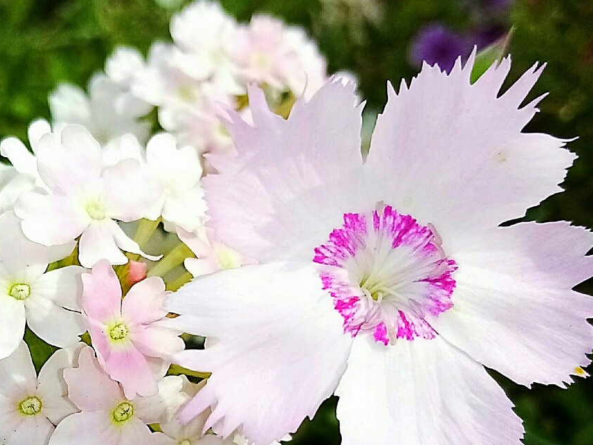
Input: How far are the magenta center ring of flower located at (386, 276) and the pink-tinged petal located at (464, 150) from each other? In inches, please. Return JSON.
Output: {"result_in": 0.5}
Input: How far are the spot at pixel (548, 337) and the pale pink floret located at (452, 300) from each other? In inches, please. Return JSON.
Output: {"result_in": 0.3}
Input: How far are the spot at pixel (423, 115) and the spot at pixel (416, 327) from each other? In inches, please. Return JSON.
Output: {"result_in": 0.7}
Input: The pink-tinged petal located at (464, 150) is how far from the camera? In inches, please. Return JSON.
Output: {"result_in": 4.0}
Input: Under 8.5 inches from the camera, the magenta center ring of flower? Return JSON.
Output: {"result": true}
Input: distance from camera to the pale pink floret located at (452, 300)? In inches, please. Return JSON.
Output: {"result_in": 4.2}
